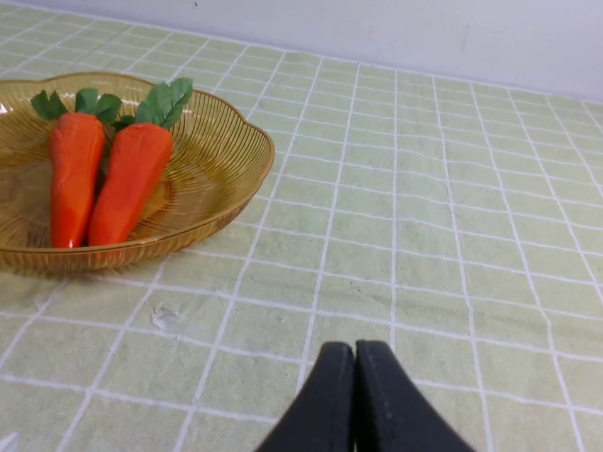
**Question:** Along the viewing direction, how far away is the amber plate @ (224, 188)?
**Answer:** Approximately 430 mm.

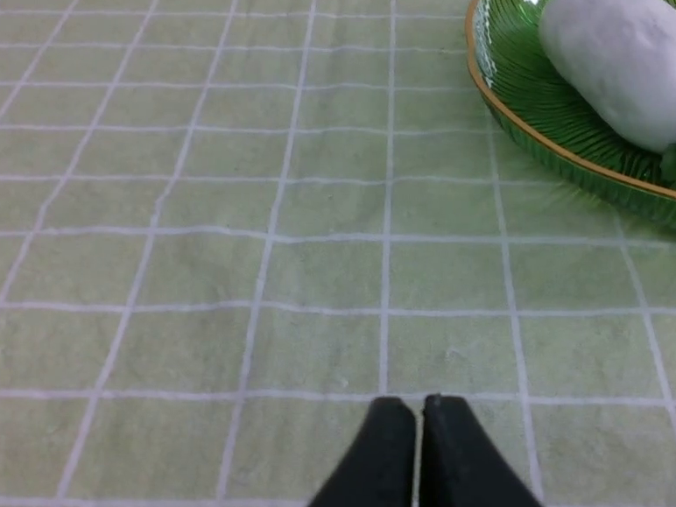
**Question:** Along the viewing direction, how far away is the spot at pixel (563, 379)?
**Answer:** Approximately 263 mm.

